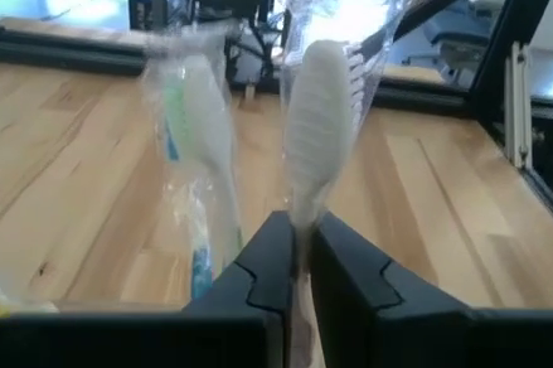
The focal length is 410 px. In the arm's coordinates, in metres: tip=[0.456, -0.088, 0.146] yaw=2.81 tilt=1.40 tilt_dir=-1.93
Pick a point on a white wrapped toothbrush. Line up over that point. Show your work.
White wrapped toothbrush: at (315, 114)
Where the gripper would land: (302, 226)
Offset right in the image: about -0.002 m
Offset up in the image: about 0.000 m
Image right, in the arm's axes = (cos(yaw), sin(yaw)) = (cos(2.81), sin(2.81)) = (-0.946, 0.326)
Image up, in the arm's axes = (-sin(yaw), cos(yaw)) = (-0.326, -0.946)
Move = offset right * image right + offset up * image up = -0.002 * (-0.946, 0.326) + 0.000 * (-0.326, -0.946) = (0.002, -0.001) m
New position = tip + move = (0.456, -0.088) + (0.002, -0.001) = (0.458, -0.089) m
Length of the move = sqrt(0.002^2 + (-0.001)^2) = 0.002 m
Lined up before the move (within 0.02 m)? 0.002 < 0.02, so yes
